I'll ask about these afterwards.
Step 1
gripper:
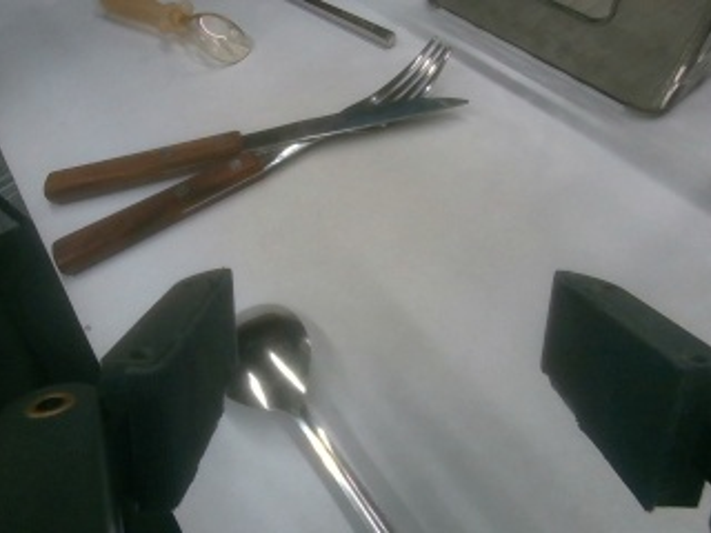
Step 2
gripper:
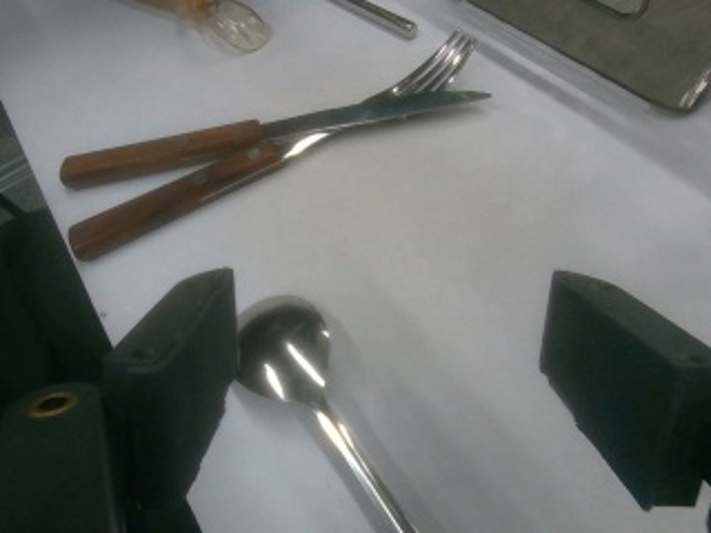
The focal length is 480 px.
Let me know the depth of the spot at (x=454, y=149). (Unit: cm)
21.7 cm
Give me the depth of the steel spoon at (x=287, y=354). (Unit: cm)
16.2 cm
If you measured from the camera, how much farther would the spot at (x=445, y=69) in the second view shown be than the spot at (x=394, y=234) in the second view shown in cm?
3.8 cm
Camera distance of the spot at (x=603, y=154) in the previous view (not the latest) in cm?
20.9 cm
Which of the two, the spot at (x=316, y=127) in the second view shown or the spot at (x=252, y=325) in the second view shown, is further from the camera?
The spot at (x=316, y=127) in the second view shown
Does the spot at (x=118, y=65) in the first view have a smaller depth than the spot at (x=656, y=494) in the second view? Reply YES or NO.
NO
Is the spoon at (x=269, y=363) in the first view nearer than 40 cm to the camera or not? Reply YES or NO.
YES
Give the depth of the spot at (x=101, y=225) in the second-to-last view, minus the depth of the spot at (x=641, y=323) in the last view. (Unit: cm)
12.9 cm
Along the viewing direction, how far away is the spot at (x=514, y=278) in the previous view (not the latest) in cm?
18.3 cm
